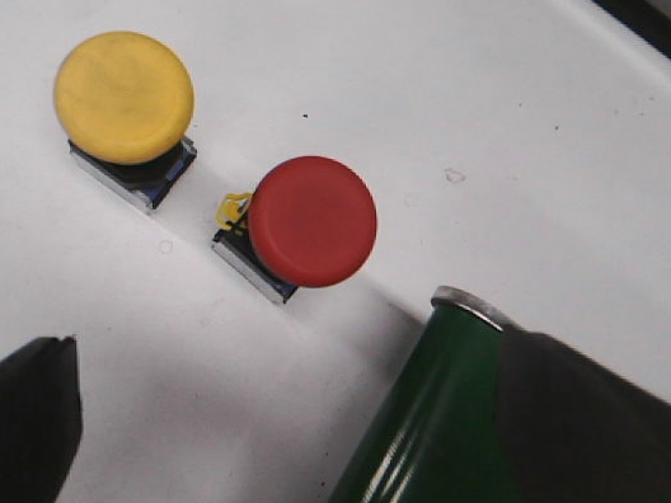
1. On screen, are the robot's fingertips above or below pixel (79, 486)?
Above.
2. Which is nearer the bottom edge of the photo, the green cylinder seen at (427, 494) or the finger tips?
The green cylinder seen at (427, 494).
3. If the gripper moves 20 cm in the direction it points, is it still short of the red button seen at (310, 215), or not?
No.
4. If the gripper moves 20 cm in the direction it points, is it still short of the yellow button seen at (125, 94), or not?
No.
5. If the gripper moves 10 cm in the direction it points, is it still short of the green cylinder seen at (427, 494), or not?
No.
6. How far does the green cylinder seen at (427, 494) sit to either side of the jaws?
0.040 m right.
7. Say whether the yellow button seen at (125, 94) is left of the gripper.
Yes.
